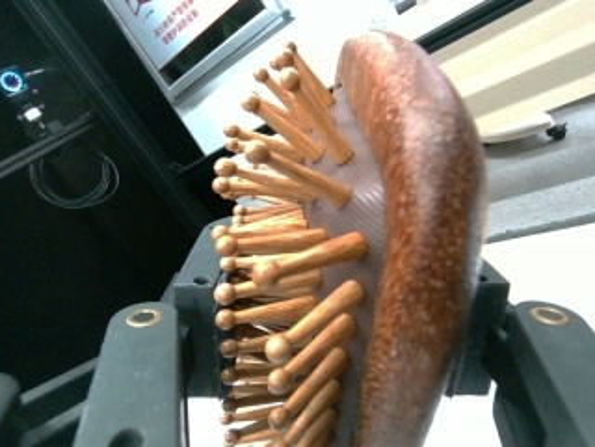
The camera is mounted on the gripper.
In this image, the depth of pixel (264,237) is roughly 8 centimetres.
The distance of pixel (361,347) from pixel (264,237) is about 3 centimetres.
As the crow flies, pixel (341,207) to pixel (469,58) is 124 centimetres.
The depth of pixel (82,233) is 130 centimetres.
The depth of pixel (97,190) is 135 centimetres.
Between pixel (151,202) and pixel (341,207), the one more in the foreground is pixel (341,207).
